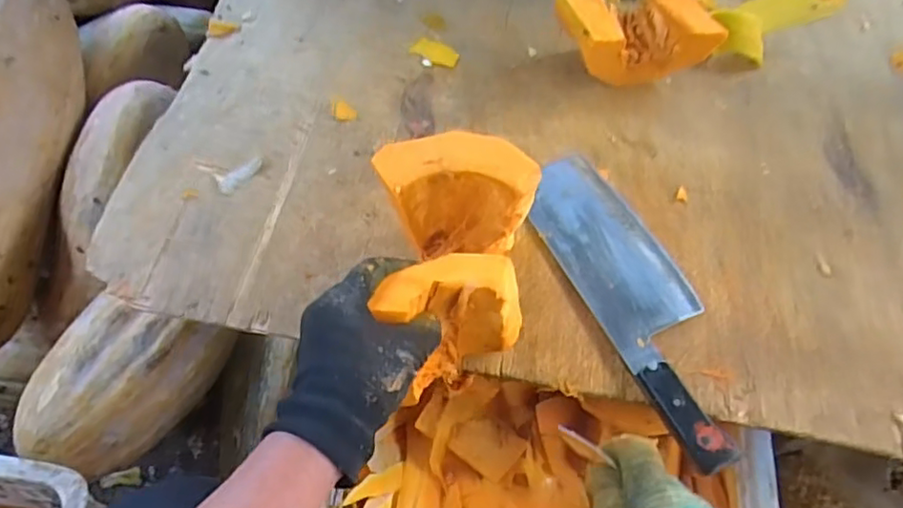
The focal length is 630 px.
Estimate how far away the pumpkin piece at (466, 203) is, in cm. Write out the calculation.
Endpoints: (375, 171), (541, 172)
Actual size: about 12.7 cm
Apparent size = sqrt((541 - 375)^2 + (172 - 171)^2) = 166 px
Depth = focal length * actual size / apparent size = 630 * 12.7 / 166 = 48.2 cm
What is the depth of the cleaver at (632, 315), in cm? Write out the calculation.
Endpoints: (544, 167), (737, 457)
Actual size: about 27.2 cm
Apparent size = sqrt((737 - 544)^2 + (457 - 167)^2) = 348 px
Depth = focal length * actual size / apparent size = 630 * 27.2 / 348 = 49.2 cm
